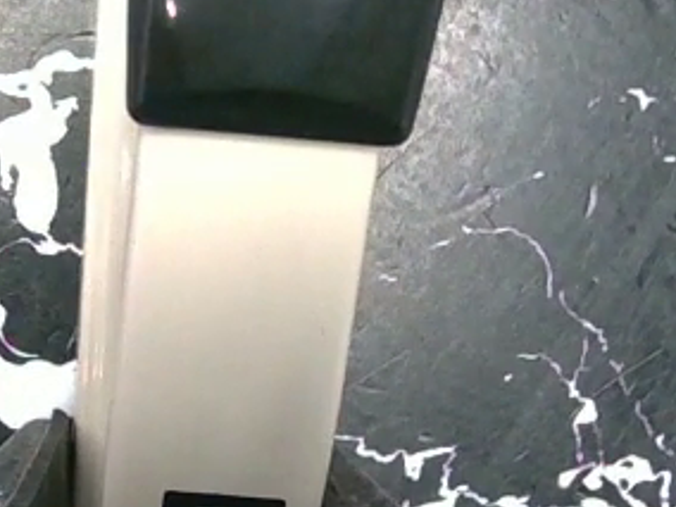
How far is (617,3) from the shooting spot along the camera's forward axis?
0.158 m

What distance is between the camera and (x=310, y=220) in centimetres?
9.6

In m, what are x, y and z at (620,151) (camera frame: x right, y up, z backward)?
(0.041, 0.015, -0.162)

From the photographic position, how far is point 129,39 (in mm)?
86

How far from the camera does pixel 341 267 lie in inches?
3.87

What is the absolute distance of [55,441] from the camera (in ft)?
0.434

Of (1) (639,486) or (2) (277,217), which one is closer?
(2) (277,217)

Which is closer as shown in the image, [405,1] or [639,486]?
[405,1]

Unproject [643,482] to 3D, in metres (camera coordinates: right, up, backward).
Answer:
(0.049, -0.037, -0.172)

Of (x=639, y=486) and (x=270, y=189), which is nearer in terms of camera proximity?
(x=270, y=189)

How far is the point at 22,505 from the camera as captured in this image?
0.105m

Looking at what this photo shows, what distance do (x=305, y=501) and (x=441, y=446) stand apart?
0.182 ft

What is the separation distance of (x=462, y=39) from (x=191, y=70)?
0.075 meters

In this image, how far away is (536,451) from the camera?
16.6 centimetres

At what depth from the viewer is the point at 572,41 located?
157 mm

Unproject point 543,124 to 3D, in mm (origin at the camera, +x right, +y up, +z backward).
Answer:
(29, 19, -158)

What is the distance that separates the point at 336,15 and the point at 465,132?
71 mm

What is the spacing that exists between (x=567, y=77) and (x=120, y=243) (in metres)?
0.086

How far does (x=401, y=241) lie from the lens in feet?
0.508

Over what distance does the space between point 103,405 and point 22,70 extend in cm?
5.5
